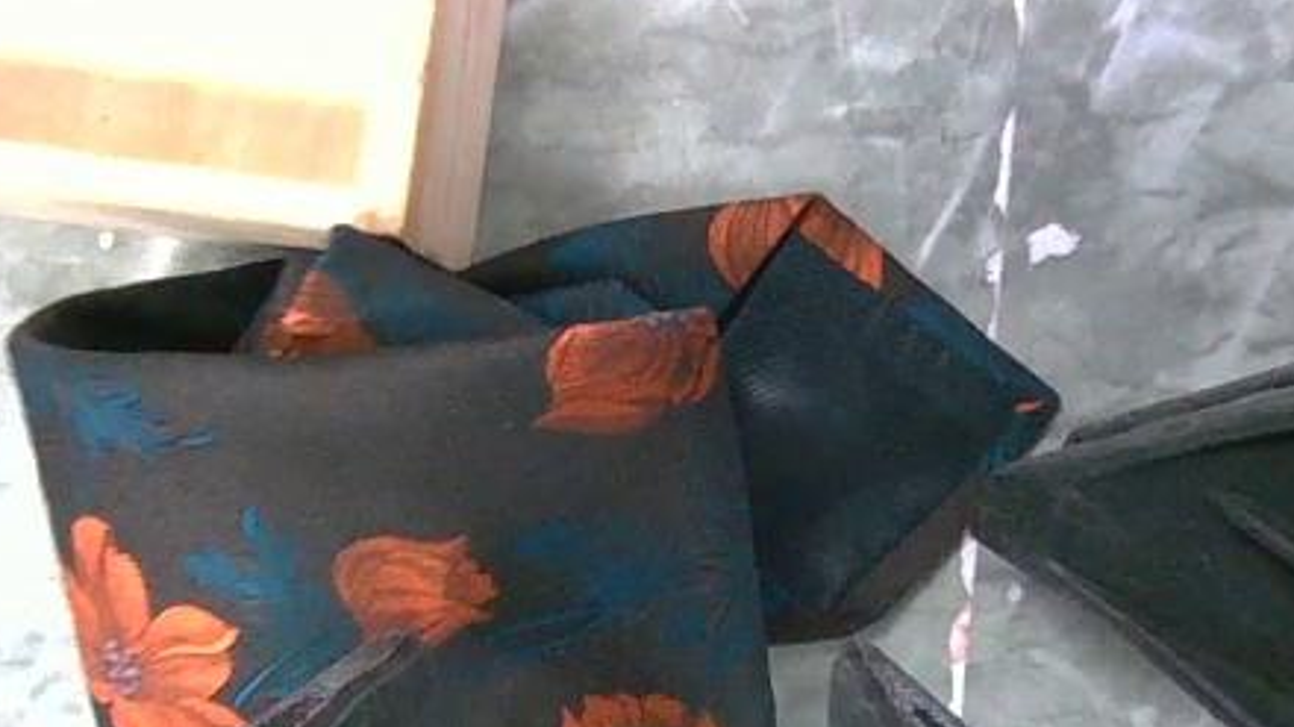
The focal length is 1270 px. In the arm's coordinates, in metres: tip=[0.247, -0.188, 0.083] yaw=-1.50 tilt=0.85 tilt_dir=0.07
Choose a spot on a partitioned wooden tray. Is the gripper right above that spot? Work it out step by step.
Partitioned wooden tray: pixel (124, 13)
Spot straight below the gripper: (632, 637)
Error right in the picture ~ -0.090 m
Error up in the picture ~ 0.100 m
Picture right, in the arm's axes = (cos(yaw), sin(yaw)) = (cos(-1.50), sin(-1.50)) = (0.071, -0.997)
Picture up, in the arm's axes = (-sin(yaw), cos(yaw)) = (0.997, 0.071)
Move = error right * picture right + error up * picture up = -0.090 * (0.071, -0.997) + 0.100 * (0.997, 0.071) = (0.093, 0.097) m
Target = tip + move = (0.247, -0.188) + (0.093, 0.097) = (0.340, -0.091) m
Length of the move = sqrt(0.093**2 + 0.097**2) = 0.134 m
Lined up (within 0.02 m)? 0.134 >= 0.02, so no
